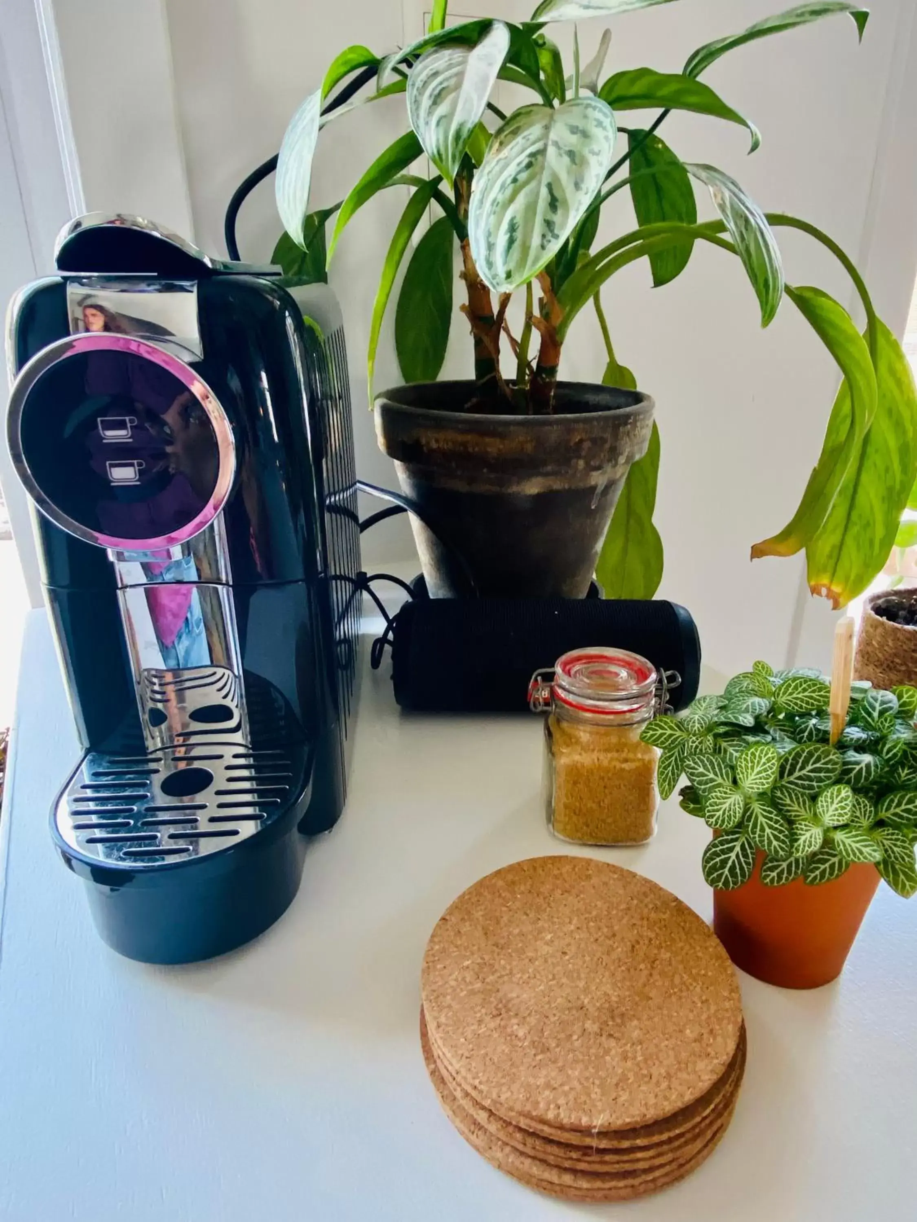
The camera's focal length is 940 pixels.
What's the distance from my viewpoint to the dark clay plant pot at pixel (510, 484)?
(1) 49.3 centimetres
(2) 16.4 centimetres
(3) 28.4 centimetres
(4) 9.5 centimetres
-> (1) 49.3 centimetres
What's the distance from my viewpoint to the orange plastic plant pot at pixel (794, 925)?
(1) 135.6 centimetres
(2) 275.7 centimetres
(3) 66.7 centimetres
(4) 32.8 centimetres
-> (4) 32.8 centimetres
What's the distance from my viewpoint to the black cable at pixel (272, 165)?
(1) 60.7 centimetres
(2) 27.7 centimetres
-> (1) 60.7 centimetres
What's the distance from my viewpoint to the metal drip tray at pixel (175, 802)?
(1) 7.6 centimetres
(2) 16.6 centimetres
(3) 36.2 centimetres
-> (3) 36.2 centimetres
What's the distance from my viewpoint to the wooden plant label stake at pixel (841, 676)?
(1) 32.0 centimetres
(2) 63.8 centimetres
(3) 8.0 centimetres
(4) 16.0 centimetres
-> (1) 32.0 centimetres
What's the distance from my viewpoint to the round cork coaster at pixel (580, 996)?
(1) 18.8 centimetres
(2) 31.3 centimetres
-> (2) 31.3 centimetres
